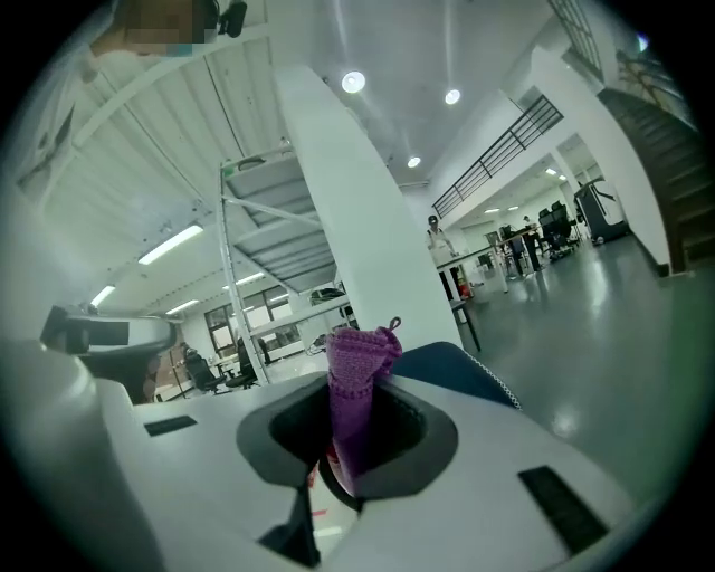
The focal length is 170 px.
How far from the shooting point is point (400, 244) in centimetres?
47.6

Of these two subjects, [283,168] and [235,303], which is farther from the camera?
[283,168]

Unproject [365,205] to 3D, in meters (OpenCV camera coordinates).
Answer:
(0.035, -0.256, 0.484)

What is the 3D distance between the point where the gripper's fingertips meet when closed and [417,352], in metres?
0.324

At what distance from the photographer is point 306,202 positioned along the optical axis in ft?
3.877

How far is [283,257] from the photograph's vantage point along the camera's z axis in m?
1.040

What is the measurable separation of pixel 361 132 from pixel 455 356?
0.803m

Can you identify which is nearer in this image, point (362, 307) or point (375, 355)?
point (375, 355)

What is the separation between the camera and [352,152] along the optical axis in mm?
501

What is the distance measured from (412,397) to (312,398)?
47 millimetres

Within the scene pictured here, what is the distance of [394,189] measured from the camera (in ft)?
1.614

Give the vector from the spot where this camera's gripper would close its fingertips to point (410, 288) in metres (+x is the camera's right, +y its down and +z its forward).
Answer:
(0.166, -0.053, 0.361)

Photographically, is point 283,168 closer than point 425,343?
No

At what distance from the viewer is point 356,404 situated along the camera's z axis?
0.078 metres

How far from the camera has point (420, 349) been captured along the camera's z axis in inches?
14.73

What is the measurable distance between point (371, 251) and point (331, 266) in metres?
1.197

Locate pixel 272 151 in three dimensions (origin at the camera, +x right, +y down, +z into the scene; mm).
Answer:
(-439, -731, 700)

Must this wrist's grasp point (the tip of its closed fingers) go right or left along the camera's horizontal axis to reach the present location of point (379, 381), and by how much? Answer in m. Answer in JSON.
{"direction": "right", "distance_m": 0.020}

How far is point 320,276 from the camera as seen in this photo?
6.087ft

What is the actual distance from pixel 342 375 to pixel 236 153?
220.3cm

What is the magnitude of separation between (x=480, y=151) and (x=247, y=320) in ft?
20.671

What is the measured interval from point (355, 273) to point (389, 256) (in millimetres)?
108

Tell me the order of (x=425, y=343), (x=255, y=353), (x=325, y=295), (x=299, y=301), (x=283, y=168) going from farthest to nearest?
(x=299, y=301) > (x=325, y=295) > (x=283, y=168) > (x=255, y=353) > (x=425, y=343)

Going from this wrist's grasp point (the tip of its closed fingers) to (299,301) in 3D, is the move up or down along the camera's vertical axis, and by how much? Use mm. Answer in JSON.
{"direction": "down", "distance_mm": 323}

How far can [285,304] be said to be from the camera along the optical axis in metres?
5.127

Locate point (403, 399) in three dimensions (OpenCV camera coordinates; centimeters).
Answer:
(2.2, 5.0, 6.7)

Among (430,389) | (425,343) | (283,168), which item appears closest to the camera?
(430,389)
